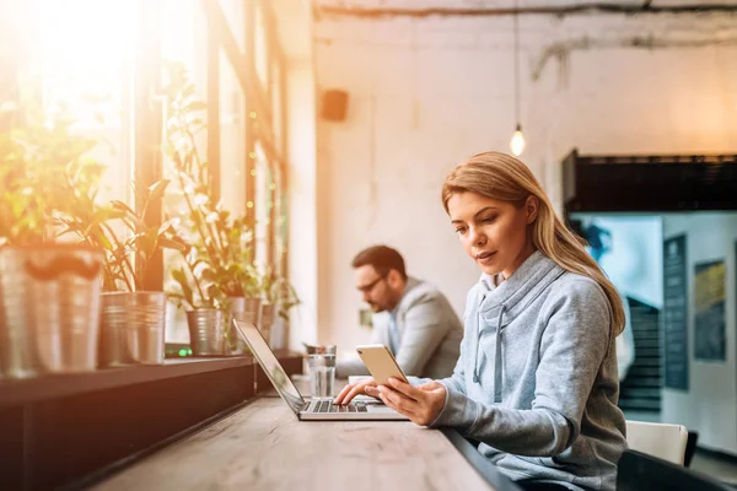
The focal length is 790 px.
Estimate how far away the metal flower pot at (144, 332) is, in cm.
132.4
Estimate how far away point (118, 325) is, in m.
1.271
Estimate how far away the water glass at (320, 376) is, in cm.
248.4
